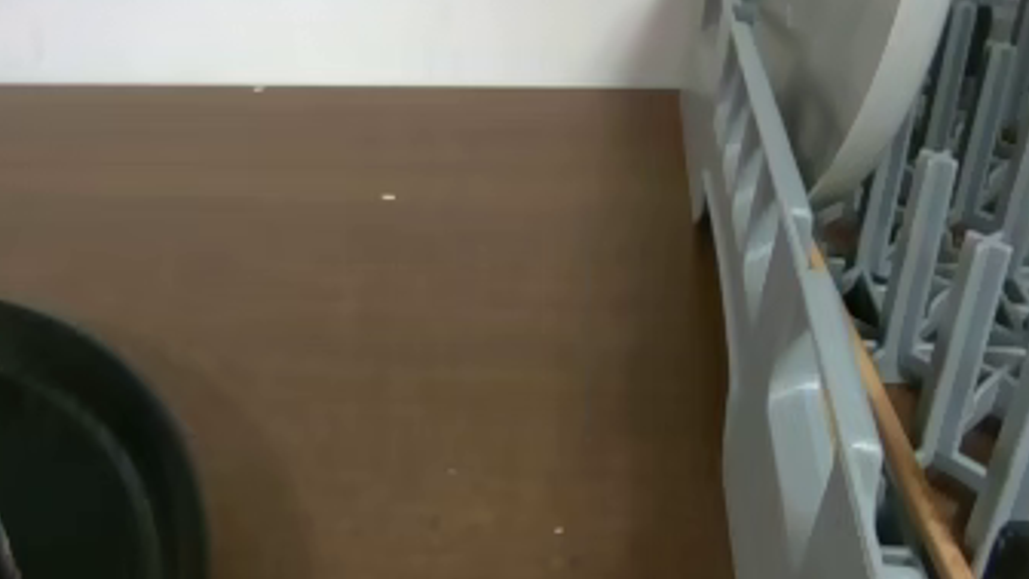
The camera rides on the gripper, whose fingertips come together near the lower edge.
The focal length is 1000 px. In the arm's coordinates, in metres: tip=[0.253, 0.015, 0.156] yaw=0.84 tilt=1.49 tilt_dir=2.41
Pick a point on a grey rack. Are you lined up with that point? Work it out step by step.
Grey rack: at (791, 479)
Where the gripper would land if lowered straight down: below the picture
Gap right in the picture ≈ 0.073 m
Gap up in the picture ≈ 0.116 m
Picture right, in the arm's axes = (cos(yaw), sin(yaw)) = (cos(0.84), sin(0.84)) = (0.667, 0.745)
Picture up, in the arm's axes = (-sin(yaw), cos(yaw)) = (-0.745, 0.667)
Move = gap right × picture right + gap up × picture up = 0.073 × (0.667, 0.745) + 0.116 × (-0.745, 0.667) = (-0.038, 0.132) m
New position = tip + move = (0.253, 0.015) + (-0.038, 0.132) = (0.215, 0.147) m
Length of the move = √((-0.038)² + 0.132²) = 0.137 m
Lined up (within 0.02 m)? 0.137 ≥ 0.02, so no
